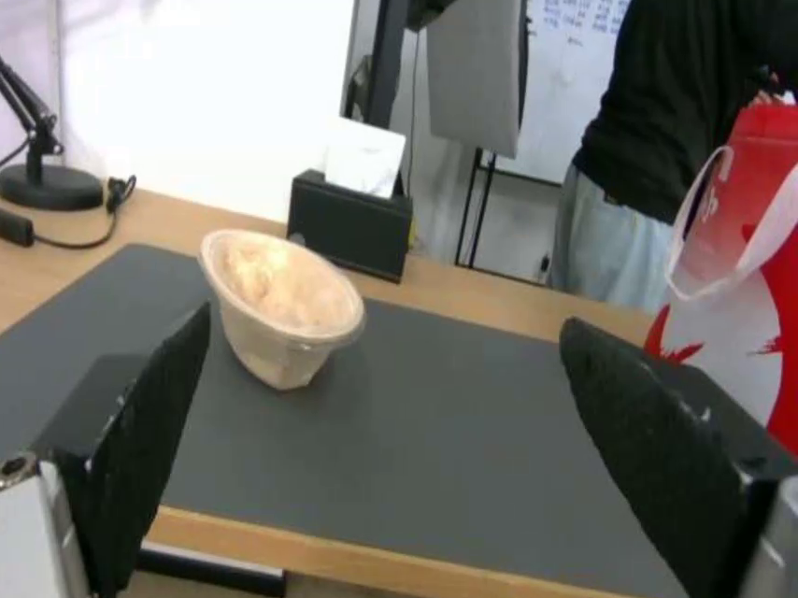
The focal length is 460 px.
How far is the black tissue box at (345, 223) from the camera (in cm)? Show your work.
Actual size ≈ 19.6 cm
Opposite edges: (290, 207), (407, 242)
Apparent size = √((407 - 290)² + (242 - 207)²) = 122 px
Distance from the camera = focal length · actual size / apparent size = 460 · 19.6 / 122 = 73.9 cm
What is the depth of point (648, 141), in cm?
123.5
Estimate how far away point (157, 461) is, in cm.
10.3
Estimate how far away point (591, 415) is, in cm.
11.7
